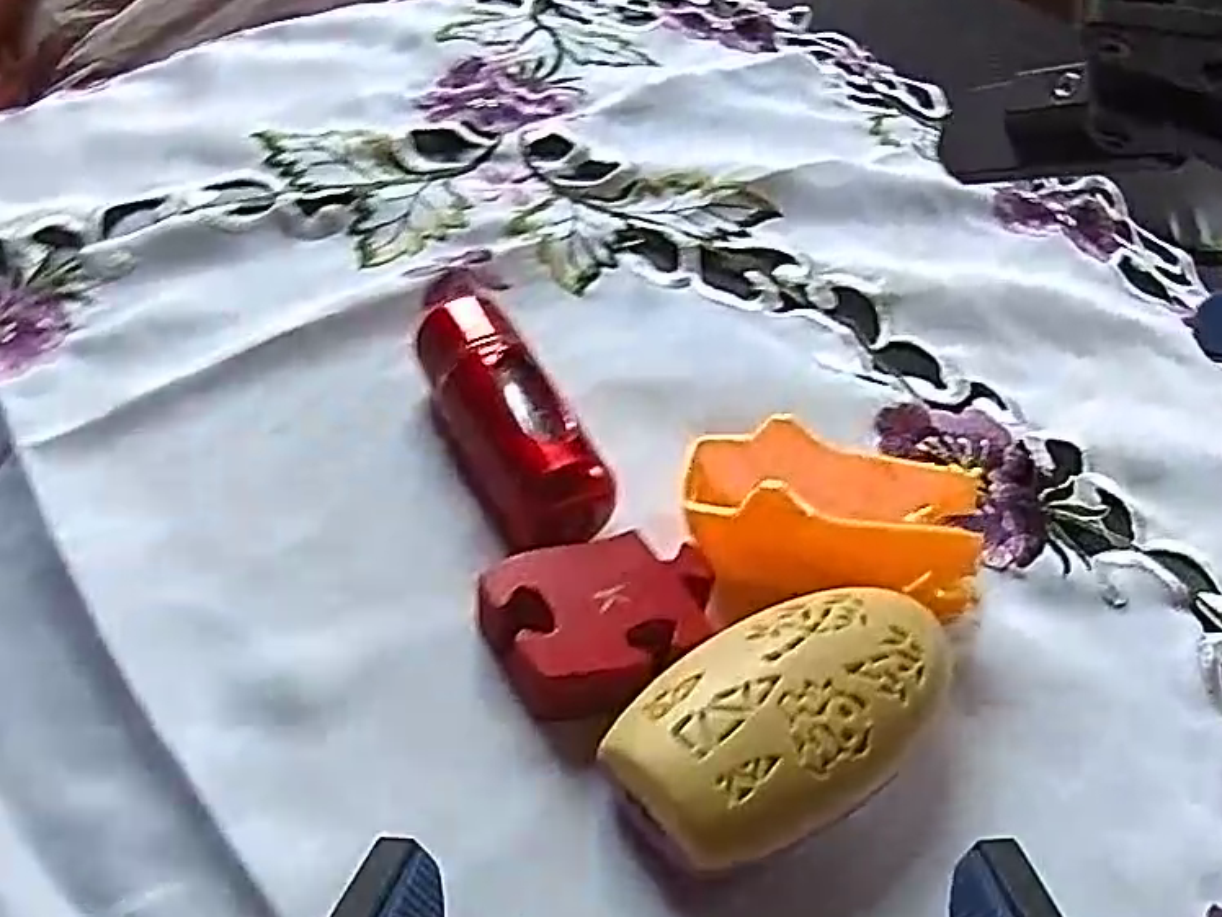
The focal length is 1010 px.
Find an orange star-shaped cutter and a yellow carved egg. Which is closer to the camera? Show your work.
Orange star-shaped cutter: pixel (824, 517), depth: about 21.0 cm
Yellow carved egg: pixel (776, 721), depth: about 17.4 cm
Compare the depths: 17.4 < 21.0
Closer: yellow carved egg
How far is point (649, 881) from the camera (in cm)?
17.6
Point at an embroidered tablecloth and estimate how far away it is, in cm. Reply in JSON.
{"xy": [98, 752], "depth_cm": 16.6}
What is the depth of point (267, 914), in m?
0.156
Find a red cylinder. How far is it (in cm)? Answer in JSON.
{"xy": [515, 424], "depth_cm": 21.7}
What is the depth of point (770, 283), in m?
0.303
